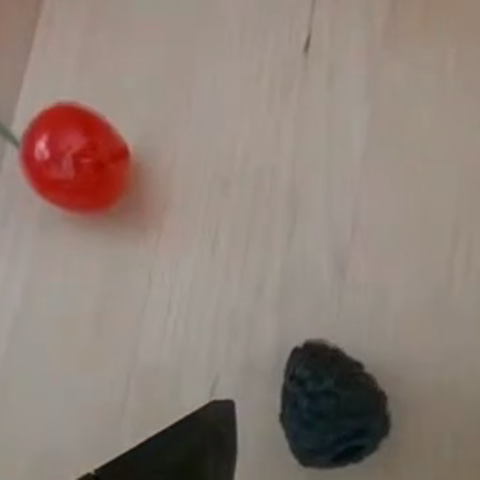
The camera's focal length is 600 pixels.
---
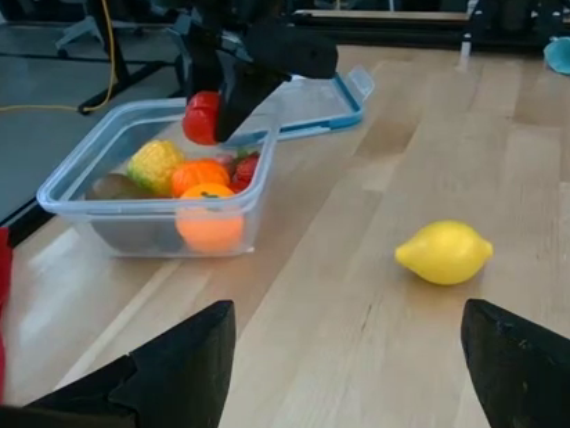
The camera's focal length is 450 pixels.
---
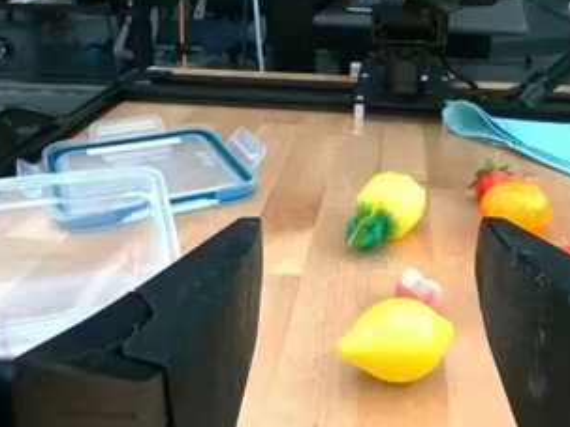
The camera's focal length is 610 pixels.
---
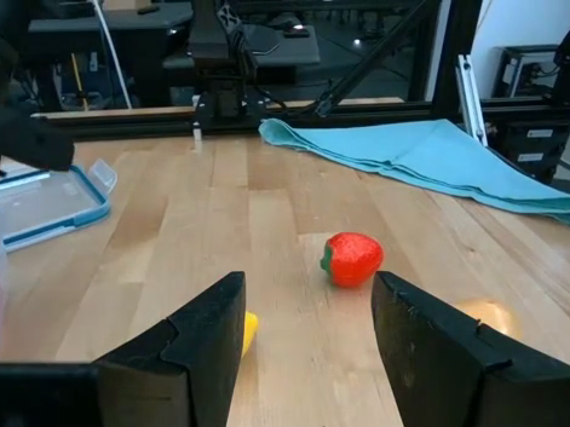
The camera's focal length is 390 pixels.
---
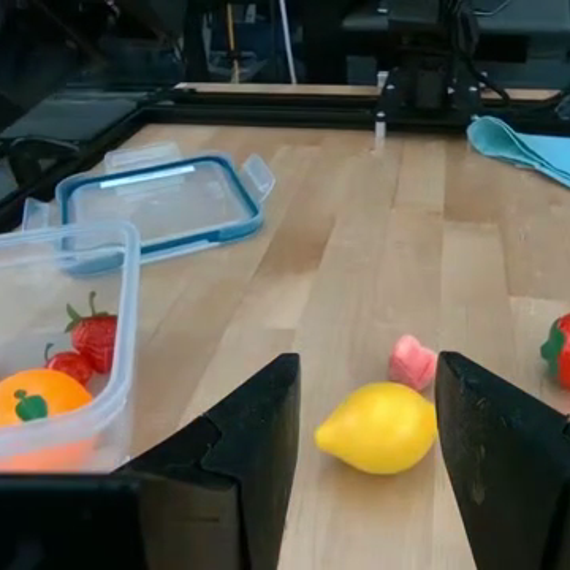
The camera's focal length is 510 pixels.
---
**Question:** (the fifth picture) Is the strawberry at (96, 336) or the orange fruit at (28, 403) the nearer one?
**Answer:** The orange fruit.

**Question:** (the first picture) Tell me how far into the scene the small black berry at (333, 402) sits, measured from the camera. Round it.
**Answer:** 12 cm.

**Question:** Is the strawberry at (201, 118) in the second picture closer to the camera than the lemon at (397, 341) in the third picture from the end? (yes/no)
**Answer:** No.

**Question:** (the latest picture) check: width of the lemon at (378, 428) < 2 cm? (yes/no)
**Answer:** No.

